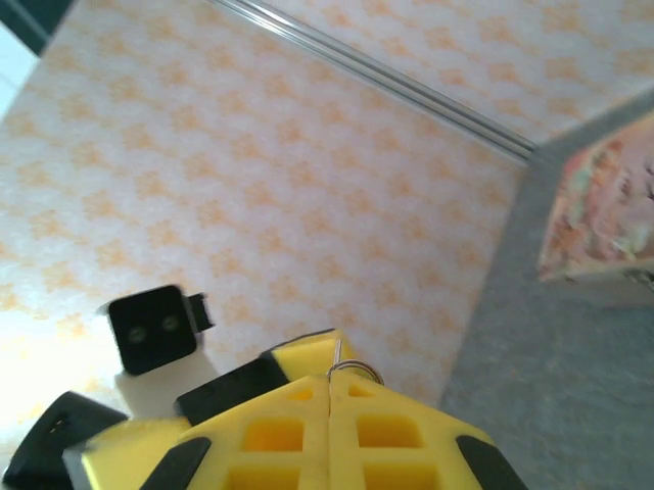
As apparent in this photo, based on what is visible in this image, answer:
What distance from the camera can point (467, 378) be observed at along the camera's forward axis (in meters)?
0.671

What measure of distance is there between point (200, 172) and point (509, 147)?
2.059 ft

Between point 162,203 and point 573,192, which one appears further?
point 162,203

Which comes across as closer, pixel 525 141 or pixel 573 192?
pixel 573 192

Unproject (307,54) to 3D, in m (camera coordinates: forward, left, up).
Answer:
(0.812, 0.049, 0.382)

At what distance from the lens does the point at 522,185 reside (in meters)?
0.781

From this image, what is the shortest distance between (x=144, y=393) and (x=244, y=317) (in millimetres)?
540

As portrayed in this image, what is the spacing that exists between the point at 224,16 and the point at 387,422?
2.944ft

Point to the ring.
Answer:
(355, 371)

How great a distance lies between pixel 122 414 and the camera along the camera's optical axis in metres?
0.255

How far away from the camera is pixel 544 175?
2.379ft

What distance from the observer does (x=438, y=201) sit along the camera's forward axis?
82.0 cm

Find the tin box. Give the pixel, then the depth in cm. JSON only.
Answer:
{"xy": [603, 209], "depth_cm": 41.3}

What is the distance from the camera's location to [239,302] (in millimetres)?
738

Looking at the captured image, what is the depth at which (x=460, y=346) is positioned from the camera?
769mm

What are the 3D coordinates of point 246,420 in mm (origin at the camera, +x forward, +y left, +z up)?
(70, 15, -31)

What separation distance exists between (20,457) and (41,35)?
2789mm

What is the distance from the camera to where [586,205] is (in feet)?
1.448

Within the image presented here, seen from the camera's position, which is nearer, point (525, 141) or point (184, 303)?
point (184, 303)
